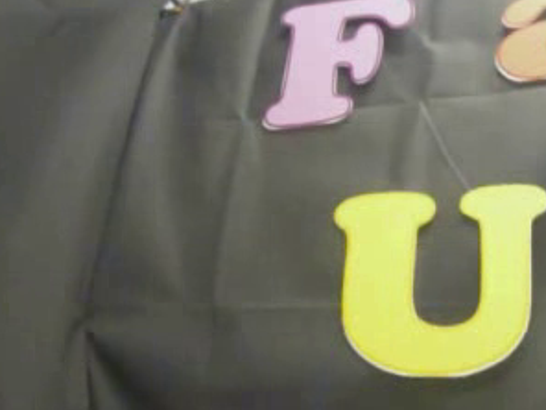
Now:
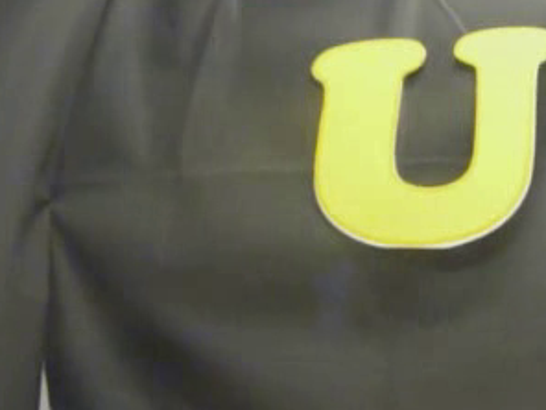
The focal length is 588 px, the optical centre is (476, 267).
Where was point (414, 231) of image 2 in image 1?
[433, 363]
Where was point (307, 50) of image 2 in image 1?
[326, 196]
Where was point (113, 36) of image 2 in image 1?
[138, 162]
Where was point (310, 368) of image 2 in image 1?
out of view
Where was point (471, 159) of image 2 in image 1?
[479, 303]
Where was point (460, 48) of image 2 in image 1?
[464, 204]
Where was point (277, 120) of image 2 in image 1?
[303, 261]
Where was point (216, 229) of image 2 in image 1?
[253, 353]
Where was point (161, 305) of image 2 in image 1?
out of view
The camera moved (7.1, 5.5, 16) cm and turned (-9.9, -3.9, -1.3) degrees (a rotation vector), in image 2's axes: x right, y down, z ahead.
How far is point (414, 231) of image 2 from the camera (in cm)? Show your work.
Match in image 1: (433, 363)
Lens distortion: too large to triangulate
Depth ≈ 75.8 cm
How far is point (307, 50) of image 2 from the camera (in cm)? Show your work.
Match in image 1: (326, 196)
Lens distortion: too large to triangulate
Depth ≈ 82.0 cm
